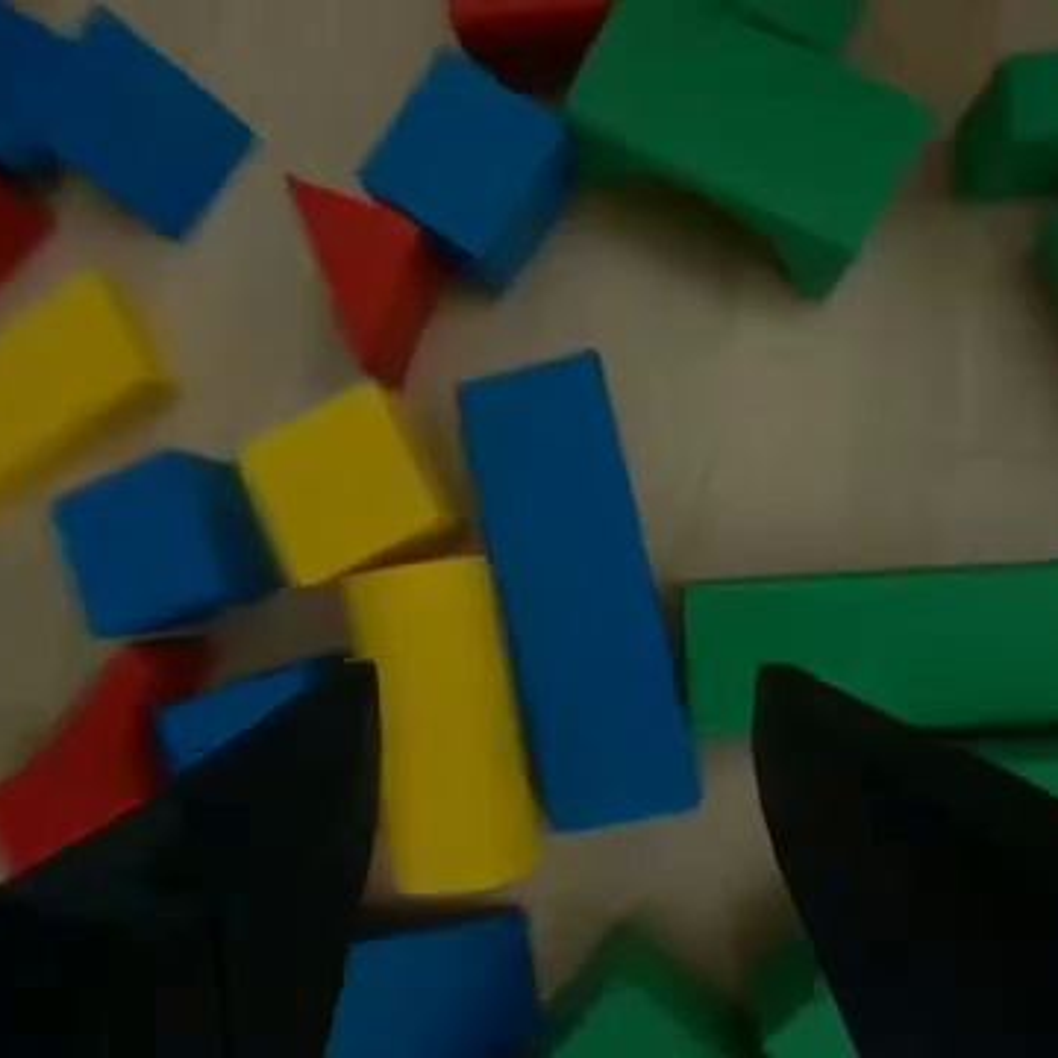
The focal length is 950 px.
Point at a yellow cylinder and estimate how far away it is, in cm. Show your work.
Position in the image: (439, 721)
Endpoints: (414, 562), (473, 892)
Apparent size = sqrt((473 - 414)**2 + (892 - 562)**2) = 335 px
True size ~ 6.0 cm
Distance from the camera = focal length * true size / apparent size = 950 * 6.0 / 335 = 17.0 cm
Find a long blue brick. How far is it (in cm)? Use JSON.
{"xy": [568, 589], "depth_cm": 18.4}
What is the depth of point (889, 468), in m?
0.19
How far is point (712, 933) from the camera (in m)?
0.19
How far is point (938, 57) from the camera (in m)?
0.19
